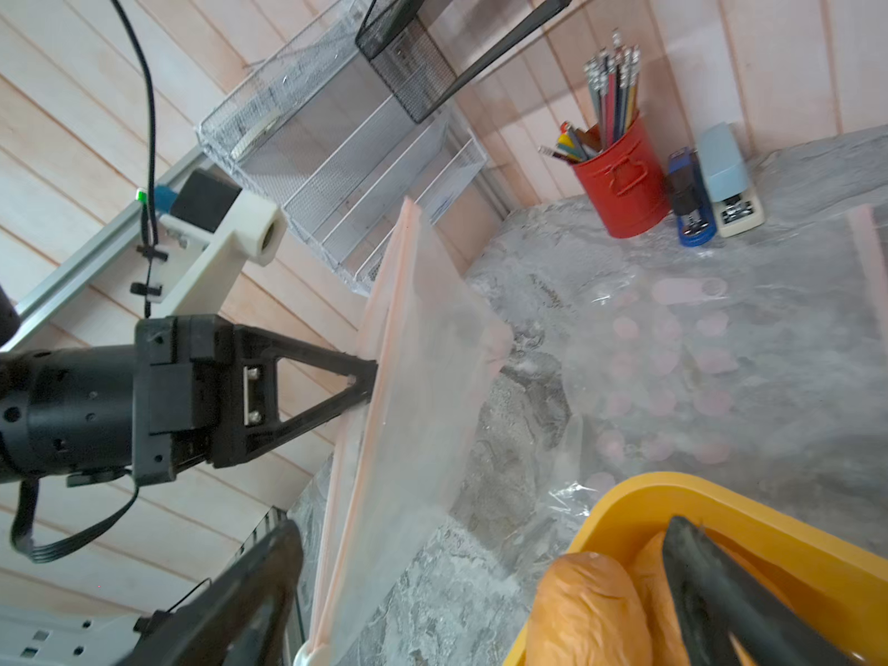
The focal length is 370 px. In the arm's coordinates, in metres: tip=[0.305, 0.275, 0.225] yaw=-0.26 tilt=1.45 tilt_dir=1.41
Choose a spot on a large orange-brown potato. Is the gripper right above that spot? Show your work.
Large orange-brown potato: pixel (586, 618)
Where the gripper would land: below the image
Offset right in the image ≈ -0.029 m
Offset up in the image ≈ 0.020 m
Image right, in the arm's axes = (cos(yaw), sin(yaw)) = (cos(-0.26), sin(-0.26)) = (0.966, -0.257)
Image up, in the arm's axes = (-sin(yaw), cos(yaw)) = (0.257, 0.966)
Move = offset right · image right + offset up · image up = -0.029 · (0.966, -0.257) + 0.020 · (0.257, 0.966) = (-0.023, 0.027) m
Goal = tip + move = (0.305, 0.275) + (-0.023, 0.027) = (0.282, 0.302) m
Length of the move = √((-0.023)² + 0.027²) = 0.035 m
Lined up (within 0.02 m)? 0.035 ≥ 0.02, so no
